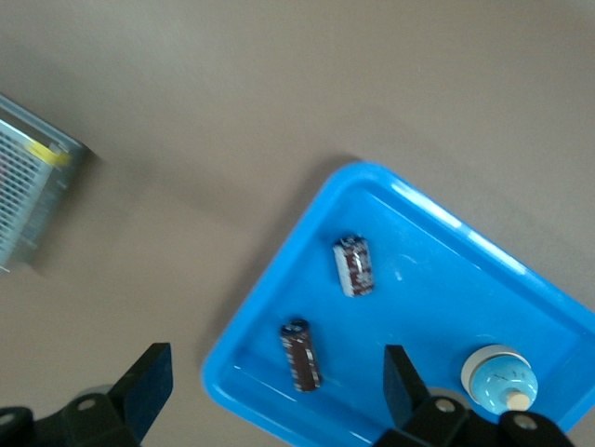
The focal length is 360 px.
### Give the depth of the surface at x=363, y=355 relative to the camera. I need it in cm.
35.7

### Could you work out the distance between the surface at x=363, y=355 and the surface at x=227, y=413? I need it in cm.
15.5

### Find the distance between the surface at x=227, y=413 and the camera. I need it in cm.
37.5

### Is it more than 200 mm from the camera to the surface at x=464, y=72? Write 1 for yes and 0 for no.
1

